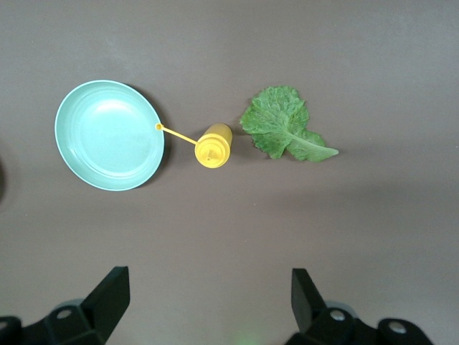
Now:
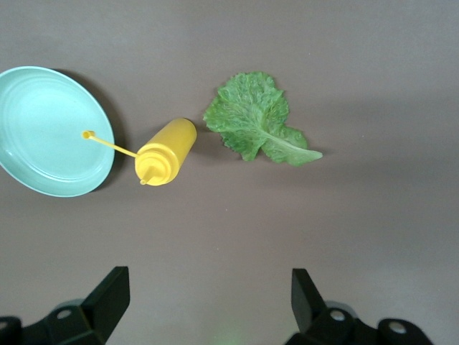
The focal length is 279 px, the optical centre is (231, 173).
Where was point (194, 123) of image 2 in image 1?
[230, 127]
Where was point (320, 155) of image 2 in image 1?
[336, 152]
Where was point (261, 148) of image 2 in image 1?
[286, 148]
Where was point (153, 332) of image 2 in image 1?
[180, 327]
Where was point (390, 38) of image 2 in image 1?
[388, 60]
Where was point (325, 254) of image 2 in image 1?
[341, 245]
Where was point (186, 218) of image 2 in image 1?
[219, 212]
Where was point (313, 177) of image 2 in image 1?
[329, 174]
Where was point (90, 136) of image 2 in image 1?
[161, 128]
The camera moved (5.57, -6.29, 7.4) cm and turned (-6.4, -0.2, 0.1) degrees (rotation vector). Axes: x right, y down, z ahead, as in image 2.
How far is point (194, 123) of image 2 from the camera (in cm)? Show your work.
In image 1: (230, 127)
Lens distortion: small
Corrected for the turn = (230, 127) rotated by (6.4, 0.2, -0.1) degrees = (231, 94)
Disparity in x = 231 − 194 = 37 px
Pixels from centre = 231 − 231 = 0 px
Depth = (focal length × move right − pixels from centre × move ahead) / disparity = (279 × 5.57 − 0 × 7.4) / 37 = (1554.03 − 0) / 37 = 1554.03 / 37 = 42.0 cm
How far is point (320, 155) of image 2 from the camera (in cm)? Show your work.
In image 1: (336, 152)
Lens distortion: small
Corrected for the turn = (336, 152) rotated by (6.4, 0.2, -0.1) degrees = (339, 120)
Disparity in y = 120 − 155 = -35 px
Pixels from centre = 120 − 173 = -53 px
Depth = (focal length × move down − pixels from centre × move ahead) / disparity = (279 × (-6.29) − (-53) × 7.4) / (-35) = (-1754.91 − (-392.2)) / (-35) = -1362.71 / (-35) = 38.9 cm
